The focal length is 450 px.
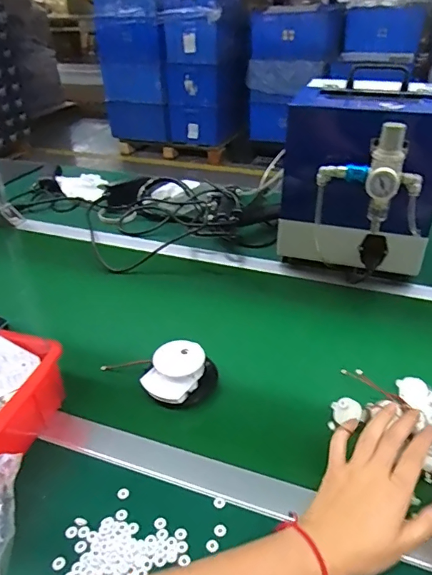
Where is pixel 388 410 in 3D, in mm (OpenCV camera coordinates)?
(173, 123, 457)

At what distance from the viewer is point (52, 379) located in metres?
0.513

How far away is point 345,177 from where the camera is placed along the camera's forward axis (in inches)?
26.63

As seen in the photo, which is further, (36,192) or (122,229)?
(36,192)

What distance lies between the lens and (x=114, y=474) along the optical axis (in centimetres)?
49.1

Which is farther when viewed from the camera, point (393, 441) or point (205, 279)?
point (205, 279)

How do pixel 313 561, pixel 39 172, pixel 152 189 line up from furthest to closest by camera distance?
pixel 39 172 → pixel 152 189 → pixel 313 561

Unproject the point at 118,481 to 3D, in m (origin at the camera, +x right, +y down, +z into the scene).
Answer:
(-0.104, 0.207, 0.484)

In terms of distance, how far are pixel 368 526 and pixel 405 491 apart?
48mm

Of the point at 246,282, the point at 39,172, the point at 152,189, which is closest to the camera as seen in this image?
the point at 246,282

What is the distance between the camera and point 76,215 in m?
1.032

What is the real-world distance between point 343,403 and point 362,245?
32.4 cm

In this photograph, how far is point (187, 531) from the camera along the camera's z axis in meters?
0.441

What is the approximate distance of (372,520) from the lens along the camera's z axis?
0.401m

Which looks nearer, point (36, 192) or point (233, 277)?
point (233, 277)

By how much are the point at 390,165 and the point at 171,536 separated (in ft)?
1.792

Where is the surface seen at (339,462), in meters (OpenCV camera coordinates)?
(0.120, 0.171, 0.443)

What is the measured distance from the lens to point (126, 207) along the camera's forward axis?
1.014 m

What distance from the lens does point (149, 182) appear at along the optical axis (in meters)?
1.046

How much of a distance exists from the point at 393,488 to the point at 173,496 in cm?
21.6

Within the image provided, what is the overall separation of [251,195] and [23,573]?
852 millimetres

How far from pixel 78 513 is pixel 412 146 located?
0.647m

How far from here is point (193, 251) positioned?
2.970ft
